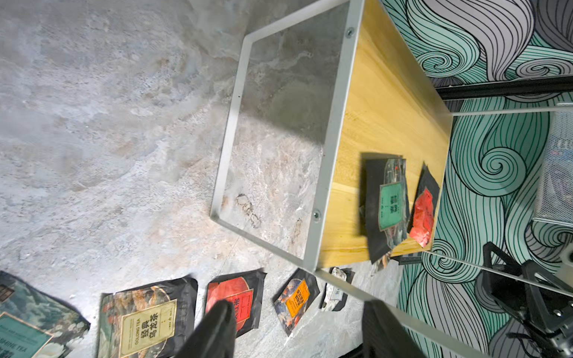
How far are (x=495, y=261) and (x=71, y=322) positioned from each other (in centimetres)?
56.3

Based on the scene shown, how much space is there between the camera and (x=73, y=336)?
22.1cm

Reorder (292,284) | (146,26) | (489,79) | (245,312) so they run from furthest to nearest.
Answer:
(489,79)
(292,284)
(245,312)
(146,26)

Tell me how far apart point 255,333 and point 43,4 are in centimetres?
39.4

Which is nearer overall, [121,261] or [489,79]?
[121,261]

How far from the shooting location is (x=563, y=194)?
54.0 cm

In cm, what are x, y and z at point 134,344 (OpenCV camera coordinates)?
(-14.6, 14.9, 25.4)

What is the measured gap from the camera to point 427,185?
1.041 ft

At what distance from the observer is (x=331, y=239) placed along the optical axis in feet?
0.604

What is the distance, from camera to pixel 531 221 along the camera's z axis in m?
0.639

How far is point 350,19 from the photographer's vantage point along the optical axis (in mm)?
178

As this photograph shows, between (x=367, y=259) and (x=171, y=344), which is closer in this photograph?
(x=367, y=259)

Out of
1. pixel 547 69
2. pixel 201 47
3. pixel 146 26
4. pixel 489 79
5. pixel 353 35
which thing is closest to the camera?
pixel 353 35

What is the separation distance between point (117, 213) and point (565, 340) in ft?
1.806

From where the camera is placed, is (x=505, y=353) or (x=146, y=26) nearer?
(x=146, y=26)

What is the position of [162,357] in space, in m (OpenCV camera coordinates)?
(-0.129, 0.175, 0.275)

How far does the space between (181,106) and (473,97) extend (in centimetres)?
88.5

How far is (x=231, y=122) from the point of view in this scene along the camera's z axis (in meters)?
0.296

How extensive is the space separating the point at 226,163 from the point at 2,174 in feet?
0.566

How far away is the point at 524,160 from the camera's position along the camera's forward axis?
0.663m

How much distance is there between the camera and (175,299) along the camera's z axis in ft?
0.914

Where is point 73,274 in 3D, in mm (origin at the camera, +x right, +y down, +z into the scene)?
(-176, 74, 219)

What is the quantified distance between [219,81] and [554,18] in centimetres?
67.3
